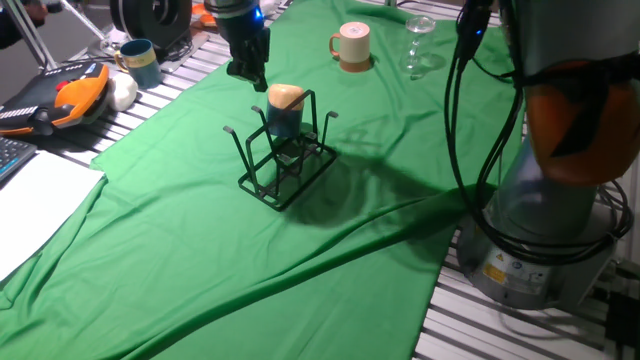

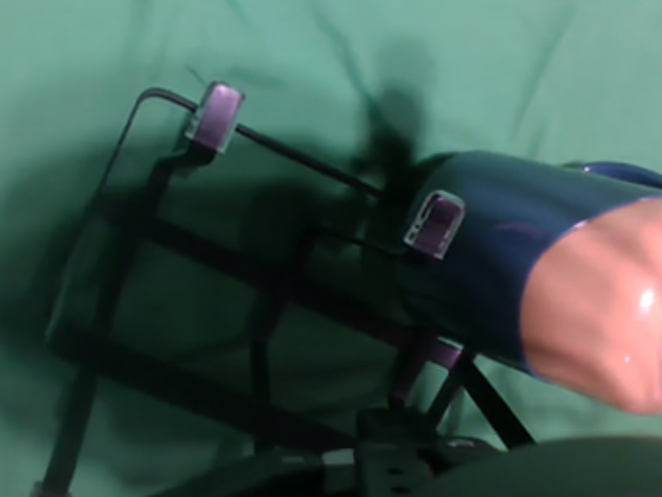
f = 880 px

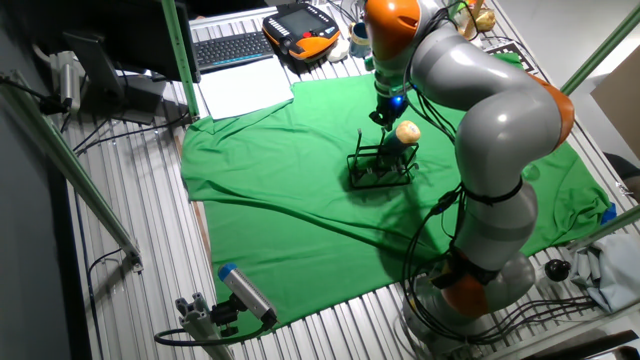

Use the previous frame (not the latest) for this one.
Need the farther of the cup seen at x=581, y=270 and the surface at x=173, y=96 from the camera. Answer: the surface at x=173, y=96
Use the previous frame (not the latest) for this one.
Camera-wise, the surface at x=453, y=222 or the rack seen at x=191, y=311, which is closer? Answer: the surface at x=453, y=222
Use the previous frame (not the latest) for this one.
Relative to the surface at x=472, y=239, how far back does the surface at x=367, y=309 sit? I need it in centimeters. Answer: about 9.7 centimetres
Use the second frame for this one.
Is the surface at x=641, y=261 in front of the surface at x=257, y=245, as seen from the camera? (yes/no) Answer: yes
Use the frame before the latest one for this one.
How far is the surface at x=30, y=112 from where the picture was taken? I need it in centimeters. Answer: about 38.6 centimetres
